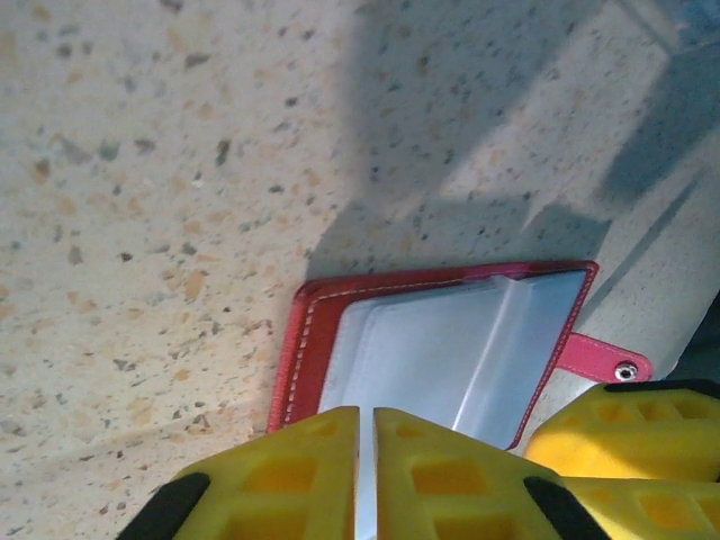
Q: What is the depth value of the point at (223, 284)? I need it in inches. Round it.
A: about 3 inches
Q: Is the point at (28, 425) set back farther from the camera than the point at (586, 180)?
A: no
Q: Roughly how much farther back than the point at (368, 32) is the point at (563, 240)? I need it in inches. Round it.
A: about 4 inches
